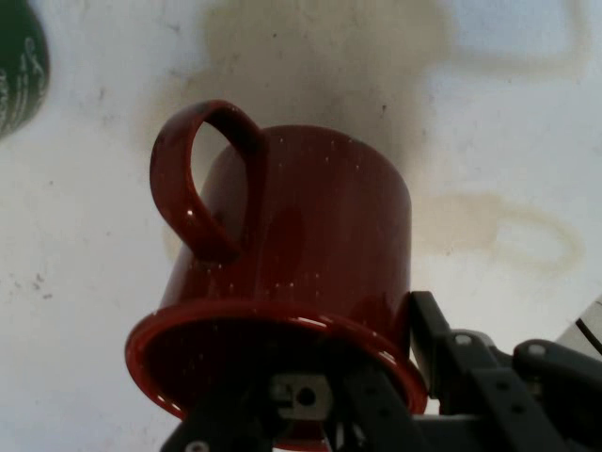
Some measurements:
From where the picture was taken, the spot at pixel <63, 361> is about 35.2 centimetres away.
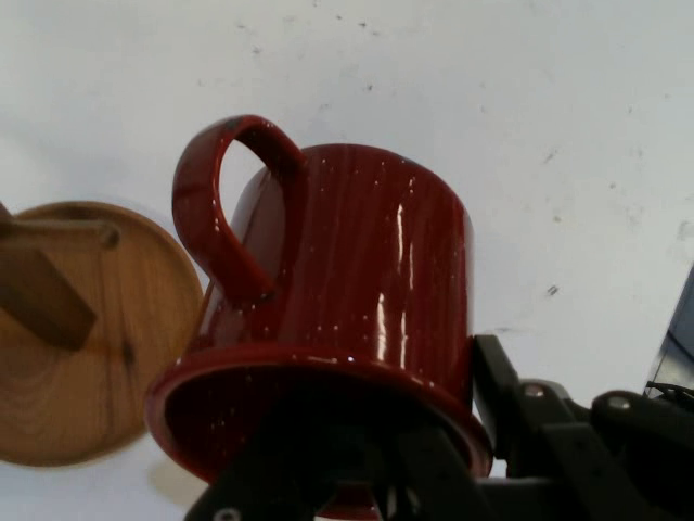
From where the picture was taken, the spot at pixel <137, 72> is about 44.1 centimetres away.
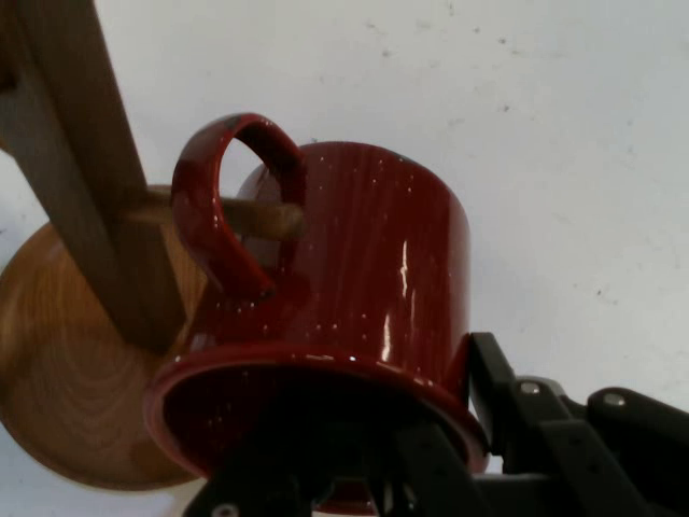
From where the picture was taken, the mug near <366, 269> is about 14.8 centimetres away.
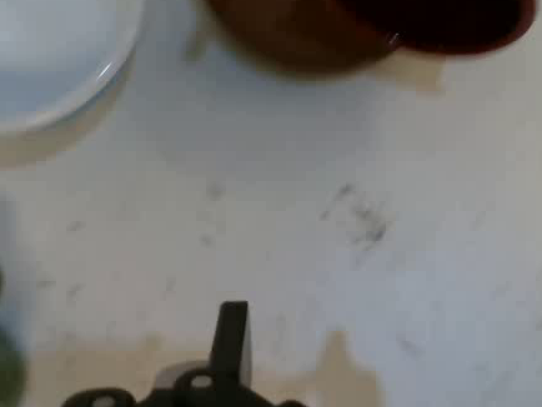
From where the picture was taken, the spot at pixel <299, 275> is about 40.2 centimetres away.
